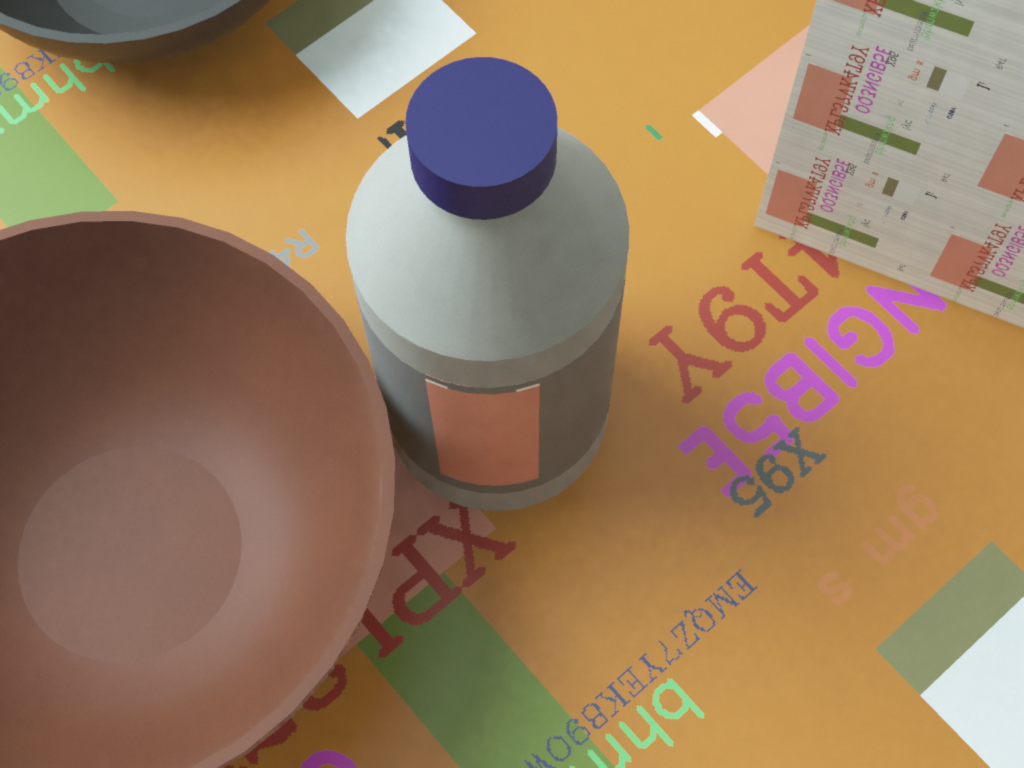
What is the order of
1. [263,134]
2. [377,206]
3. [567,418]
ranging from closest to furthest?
[377,206] < [567,418] < [263,134]

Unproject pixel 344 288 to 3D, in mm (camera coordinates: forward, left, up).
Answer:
(448, 50, 28)

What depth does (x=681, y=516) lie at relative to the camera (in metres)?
0.419

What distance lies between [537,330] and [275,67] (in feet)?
0.645

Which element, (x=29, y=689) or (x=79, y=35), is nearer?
(x=29, y=689)

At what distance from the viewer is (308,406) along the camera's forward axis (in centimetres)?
40.9

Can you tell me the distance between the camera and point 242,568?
1.345ft

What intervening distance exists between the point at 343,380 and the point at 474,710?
9.4 centimetres

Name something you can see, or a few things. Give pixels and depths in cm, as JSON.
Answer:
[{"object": "bottle", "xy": [490, 287], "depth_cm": 31.5}]

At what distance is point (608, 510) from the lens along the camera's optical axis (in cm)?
42.0

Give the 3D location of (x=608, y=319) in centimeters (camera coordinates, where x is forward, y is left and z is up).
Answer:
(34.2, -2.2, 1.5)

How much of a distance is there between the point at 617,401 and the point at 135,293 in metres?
0.138

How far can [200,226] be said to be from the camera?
1.288 ft

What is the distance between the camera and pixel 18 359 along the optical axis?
0.417 metres

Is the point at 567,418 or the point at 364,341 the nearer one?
the point at 567,418

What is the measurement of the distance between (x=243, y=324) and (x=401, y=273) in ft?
0.339

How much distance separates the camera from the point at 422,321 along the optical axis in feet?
1.061

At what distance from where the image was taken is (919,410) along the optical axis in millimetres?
430
